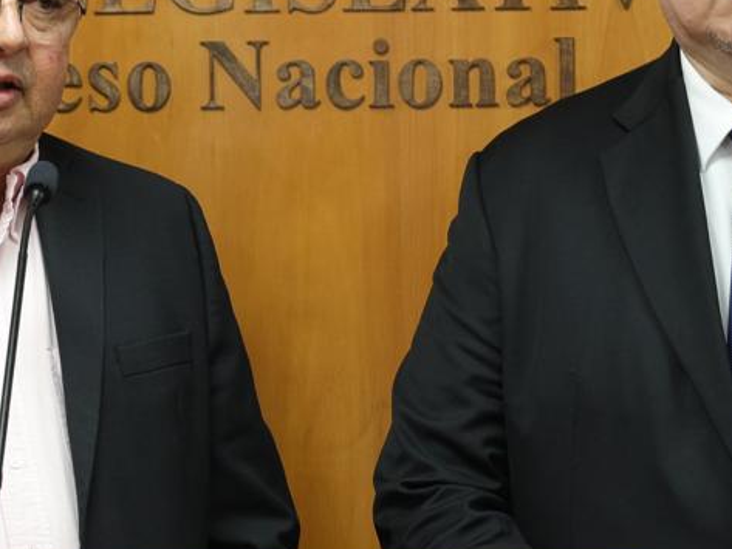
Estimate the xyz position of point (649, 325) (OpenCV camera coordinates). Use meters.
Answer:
(0.31, 0.06, 2.45)

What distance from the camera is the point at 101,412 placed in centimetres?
260

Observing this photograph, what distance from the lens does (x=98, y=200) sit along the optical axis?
273 centimetres

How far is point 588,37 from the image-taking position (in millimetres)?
3156

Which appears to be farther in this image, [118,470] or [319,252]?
[319,252]

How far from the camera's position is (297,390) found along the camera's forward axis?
3153 millimetres

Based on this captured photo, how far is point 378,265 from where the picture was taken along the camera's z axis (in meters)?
3.15

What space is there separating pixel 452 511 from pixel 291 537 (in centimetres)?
41

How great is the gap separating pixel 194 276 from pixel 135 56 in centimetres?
49

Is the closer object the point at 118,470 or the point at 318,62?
the point at 118,470

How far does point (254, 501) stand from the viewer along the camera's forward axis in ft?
9.13

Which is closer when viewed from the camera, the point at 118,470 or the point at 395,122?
the point at 118,470

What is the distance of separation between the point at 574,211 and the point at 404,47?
2.16 feet

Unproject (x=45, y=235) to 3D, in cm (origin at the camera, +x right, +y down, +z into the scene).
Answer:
(-39, -5, 266)

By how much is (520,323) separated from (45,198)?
22.5 inches

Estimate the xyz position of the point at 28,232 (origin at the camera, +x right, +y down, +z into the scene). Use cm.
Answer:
(-37, -5, 239)

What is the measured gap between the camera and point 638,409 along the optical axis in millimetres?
2433

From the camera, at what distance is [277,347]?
3149 mm

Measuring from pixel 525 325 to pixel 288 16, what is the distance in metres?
0.80

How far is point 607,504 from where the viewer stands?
2.44 m

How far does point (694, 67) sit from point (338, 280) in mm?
749
